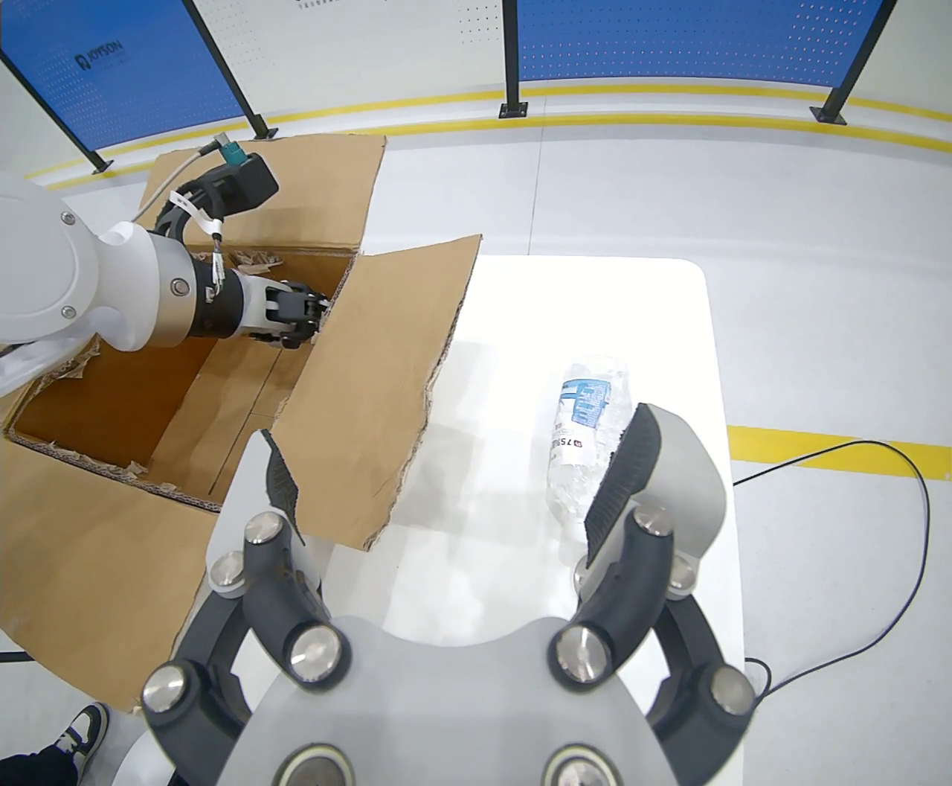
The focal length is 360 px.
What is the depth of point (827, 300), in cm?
111.0
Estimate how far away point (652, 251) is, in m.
1.293
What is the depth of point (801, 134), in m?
1.516
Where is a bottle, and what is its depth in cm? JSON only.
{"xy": [593, 413], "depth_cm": 34.2}
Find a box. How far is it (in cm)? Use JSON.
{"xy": [120, 457], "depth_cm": 41.2}
